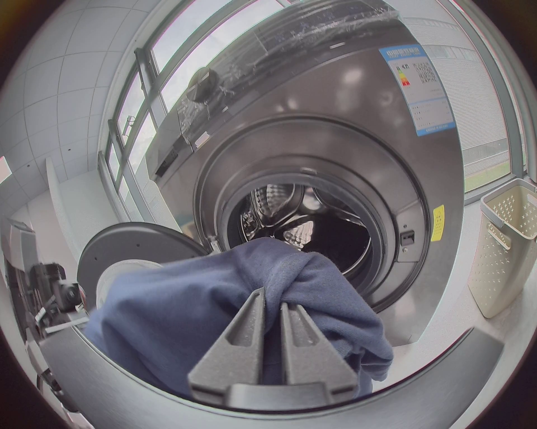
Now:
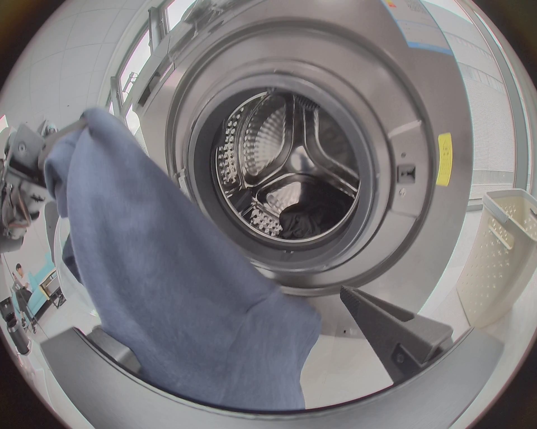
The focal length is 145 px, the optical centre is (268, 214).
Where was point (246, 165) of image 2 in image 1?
[261, 210]
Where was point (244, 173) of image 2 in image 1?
[260, 216]
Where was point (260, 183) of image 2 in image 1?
[276, 223]
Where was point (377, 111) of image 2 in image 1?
[384, 197]
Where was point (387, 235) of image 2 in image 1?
[395, 277]
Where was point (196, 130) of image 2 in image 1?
[228, 210]
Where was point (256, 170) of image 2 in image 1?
[271, 212]
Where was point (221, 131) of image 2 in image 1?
[246, 203]
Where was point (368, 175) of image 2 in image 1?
[378, 243]
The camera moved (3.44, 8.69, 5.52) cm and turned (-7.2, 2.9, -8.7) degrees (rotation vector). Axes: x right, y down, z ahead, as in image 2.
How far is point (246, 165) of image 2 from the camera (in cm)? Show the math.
Same point in image 1: (261, 210)
Lens distortion: small
With the camera's turn undone = (261, 210) rotated by (7.2, -2.9, 8.7) degrees = (256, 190)
Disparity in y = 190 - 165 = 25 px
Pixels from centre = 190 - 214 = -24 px
Depth = (focal length * move down - pixels from centre * move ahead) / disparity = (145 * 8.69 - (-24) * 5.52) / 25 = (1260.05 - (-132.48)) / 25 = 1392.53 / 25 = 55.7 cm
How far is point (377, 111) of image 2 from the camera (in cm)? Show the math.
Same point in image 1: (384, 197)
Lens distortion: too large to triangulate
Depth ≈ 10.8 cm
